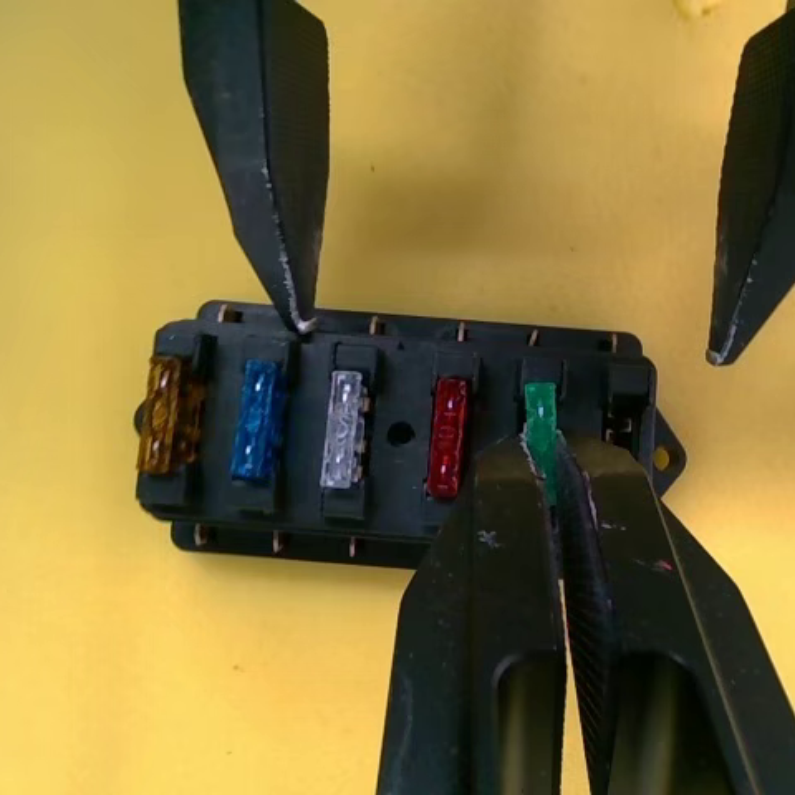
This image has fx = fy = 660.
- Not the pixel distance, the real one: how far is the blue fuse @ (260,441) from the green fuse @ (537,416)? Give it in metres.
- 0.047 m
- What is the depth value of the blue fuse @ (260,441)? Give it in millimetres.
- 111 mm
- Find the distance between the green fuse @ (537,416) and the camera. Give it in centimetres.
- 10.8 cm
